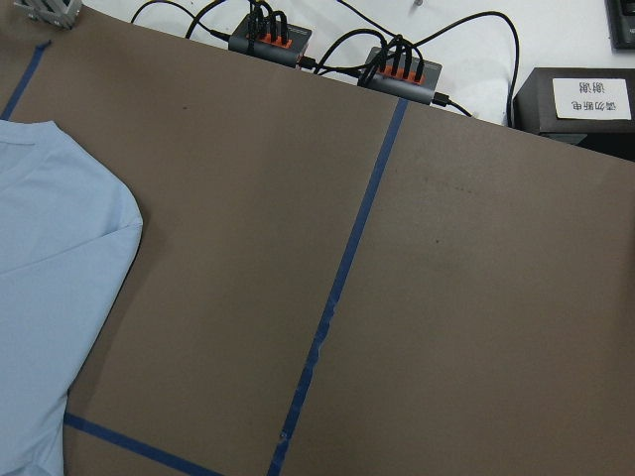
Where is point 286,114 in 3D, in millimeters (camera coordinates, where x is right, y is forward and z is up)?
(-34, 480, 128)

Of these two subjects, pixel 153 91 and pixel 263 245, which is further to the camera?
pixel 153 91

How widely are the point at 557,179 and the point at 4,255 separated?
0.55m

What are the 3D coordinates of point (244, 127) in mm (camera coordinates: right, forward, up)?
(-77, 479, 114)

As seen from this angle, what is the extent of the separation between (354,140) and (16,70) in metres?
0.39

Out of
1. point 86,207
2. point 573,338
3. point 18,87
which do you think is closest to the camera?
point 573,338

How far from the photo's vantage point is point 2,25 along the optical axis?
1.717ft

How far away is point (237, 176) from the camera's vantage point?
1.531ft

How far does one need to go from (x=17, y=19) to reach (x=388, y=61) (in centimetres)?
43.6

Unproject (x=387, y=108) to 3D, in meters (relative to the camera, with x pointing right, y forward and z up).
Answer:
(0.071, 0.475, 0.133)

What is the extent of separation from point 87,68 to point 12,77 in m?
0.09

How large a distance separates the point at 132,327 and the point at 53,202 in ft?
0.52

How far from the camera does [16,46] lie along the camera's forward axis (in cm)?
51.6

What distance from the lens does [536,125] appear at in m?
0.51

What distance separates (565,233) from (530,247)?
0.119 ft

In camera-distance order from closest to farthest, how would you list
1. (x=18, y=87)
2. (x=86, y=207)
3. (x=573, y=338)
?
(x=573, y=338) < (x=86, y=207) < (x=18, y=87)

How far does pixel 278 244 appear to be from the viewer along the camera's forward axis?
0.45 m

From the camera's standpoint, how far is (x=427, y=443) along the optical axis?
39.8cm

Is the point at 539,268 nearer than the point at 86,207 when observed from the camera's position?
Yes

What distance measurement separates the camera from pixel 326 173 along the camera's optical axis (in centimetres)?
46.2

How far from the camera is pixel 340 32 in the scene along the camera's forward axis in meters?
0.62

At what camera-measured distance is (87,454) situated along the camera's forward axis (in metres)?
0.41
